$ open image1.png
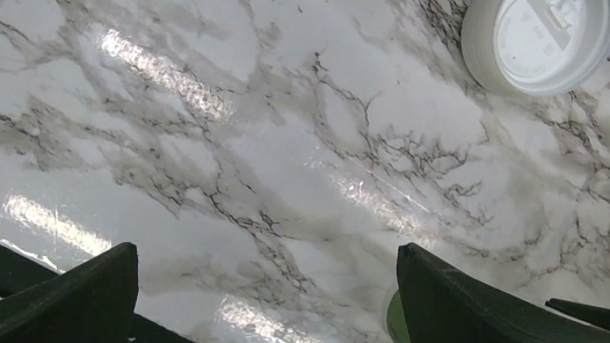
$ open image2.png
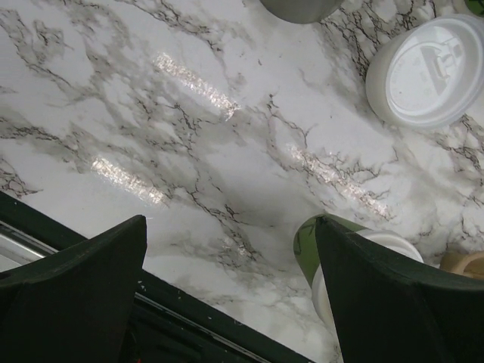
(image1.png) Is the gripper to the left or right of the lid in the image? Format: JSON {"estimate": "left"}
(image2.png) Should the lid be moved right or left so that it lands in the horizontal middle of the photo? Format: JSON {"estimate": "left"}
